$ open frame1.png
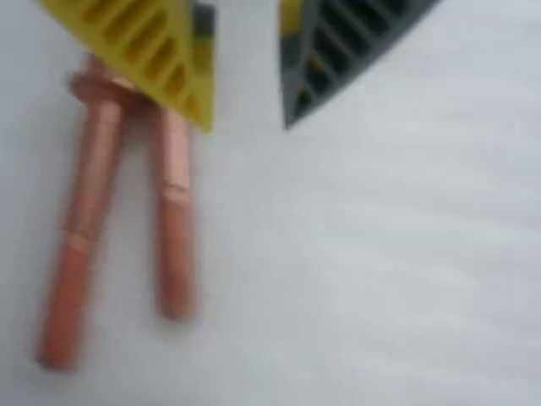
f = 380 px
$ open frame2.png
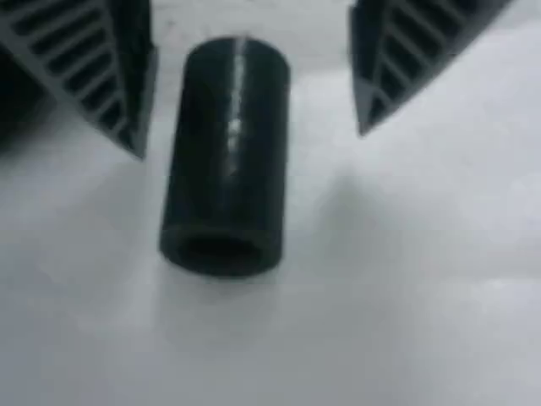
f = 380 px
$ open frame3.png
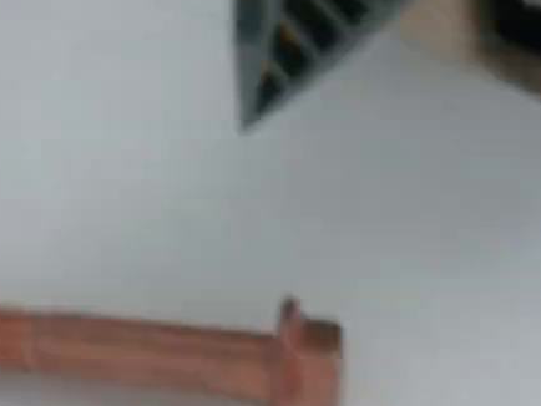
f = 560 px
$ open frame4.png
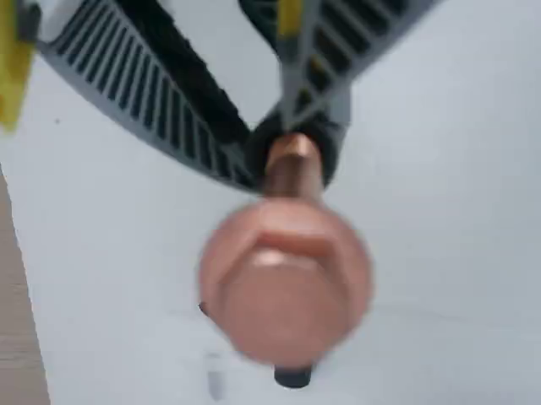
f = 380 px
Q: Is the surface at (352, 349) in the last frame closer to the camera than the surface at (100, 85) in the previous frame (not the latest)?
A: No.
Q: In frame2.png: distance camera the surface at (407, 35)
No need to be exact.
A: 71 millimeters.
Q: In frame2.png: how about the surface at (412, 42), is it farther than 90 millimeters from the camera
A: No.
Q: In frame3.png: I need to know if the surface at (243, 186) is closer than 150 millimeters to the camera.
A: No.
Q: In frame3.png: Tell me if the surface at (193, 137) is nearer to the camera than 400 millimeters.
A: Yes.
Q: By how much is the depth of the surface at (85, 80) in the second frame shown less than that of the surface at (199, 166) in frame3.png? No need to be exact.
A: 120 millimeters.
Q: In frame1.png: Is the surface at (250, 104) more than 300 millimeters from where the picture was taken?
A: No.
